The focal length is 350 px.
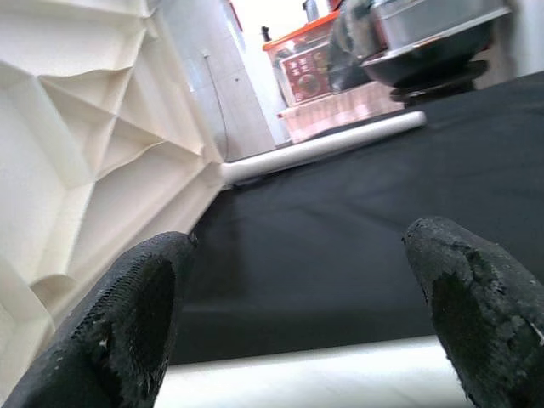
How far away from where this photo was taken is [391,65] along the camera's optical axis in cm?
98.0

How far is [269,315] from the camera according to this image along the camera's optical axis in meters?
0.281

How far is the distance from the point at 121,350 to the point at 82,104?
0.344 m

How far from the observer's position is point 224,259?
39.9 centimetres

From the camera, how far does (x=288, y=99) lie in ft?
4.815

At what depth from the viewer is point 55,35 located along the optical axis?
0.341 metres

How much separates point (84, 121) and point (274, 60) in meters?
1.205

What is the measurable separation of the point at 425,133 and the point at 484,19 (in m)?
0.542

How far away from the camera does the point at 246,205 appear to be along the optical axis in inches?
21.26

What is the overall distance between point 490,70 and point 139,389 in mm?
1230

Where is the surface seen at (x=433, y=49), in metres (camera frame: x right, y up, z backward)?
(0.426, 0.400, -0.906)

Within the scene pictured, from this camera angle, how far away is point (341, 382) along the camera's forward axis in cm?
19.4

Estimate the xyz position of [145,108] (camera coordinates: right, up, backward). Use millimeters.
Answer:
(-162, 120, -445)

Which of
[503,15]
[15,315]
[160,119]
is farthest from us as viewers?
[503,15]

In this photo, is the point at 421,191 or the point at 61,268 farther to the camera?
the point at 421,191

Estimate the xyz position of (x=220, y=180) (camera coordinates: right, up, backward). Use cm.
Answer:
(-9.2, 3.8, -62.5)

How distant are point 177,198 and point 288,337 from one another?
290 millimetres

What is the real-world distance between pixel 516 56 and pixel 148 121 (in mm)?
960

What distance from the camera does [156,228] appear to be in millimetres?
422

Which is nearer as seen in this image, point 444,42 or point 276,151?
point 276,151

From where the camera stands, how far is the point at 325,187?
1.610 feet

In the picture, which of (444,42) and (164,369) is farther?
(444,42)

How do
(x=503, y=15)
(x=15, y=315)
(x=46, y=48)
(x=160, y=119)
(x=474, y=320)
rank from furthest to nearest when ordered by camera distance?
(x=503, y=15) → (x=160, y=119) → (x=46, y=48) → (x=15, y=315) → (x=474, y=320)
